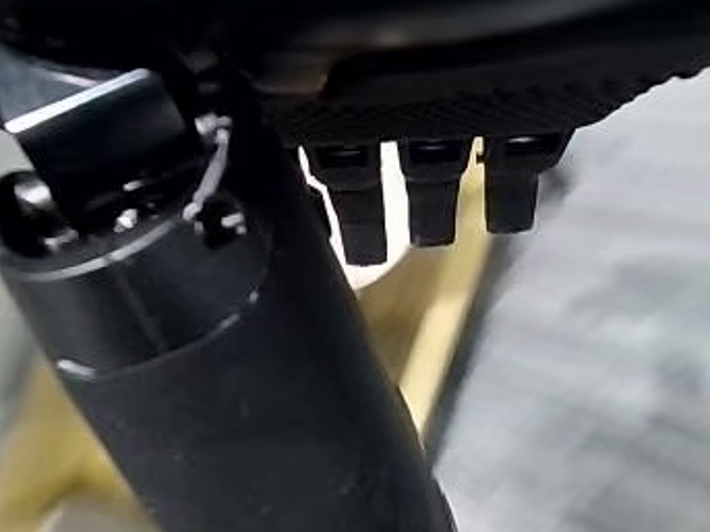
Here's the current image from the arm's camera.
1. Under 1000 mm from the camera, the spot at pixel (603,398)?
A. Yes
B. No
A
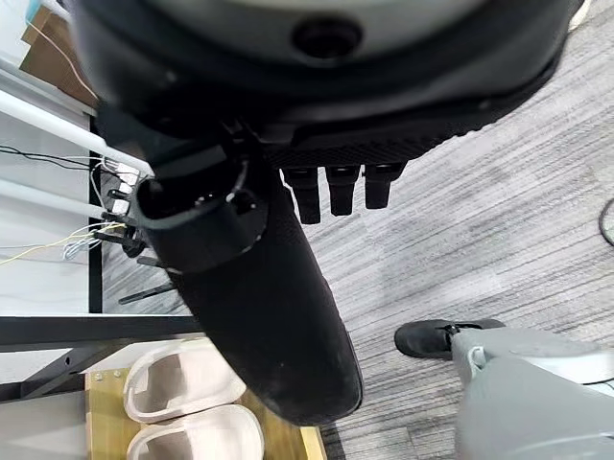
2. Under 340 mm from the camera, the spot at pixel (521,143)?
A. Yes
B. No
B
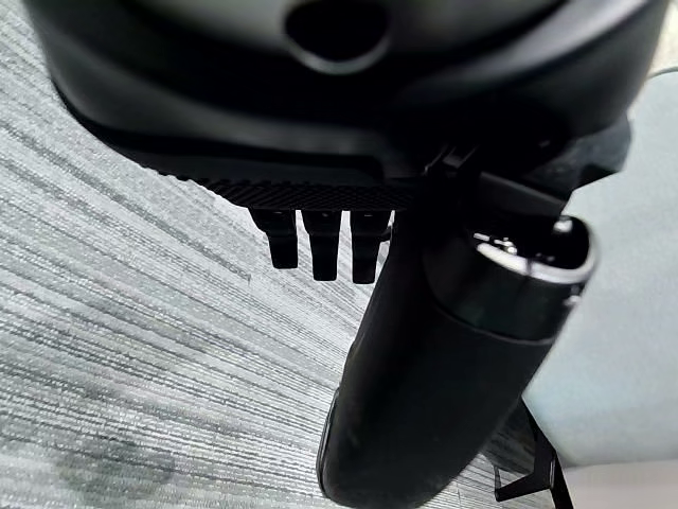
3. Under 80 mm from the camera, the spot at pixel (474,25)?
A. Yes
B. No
A
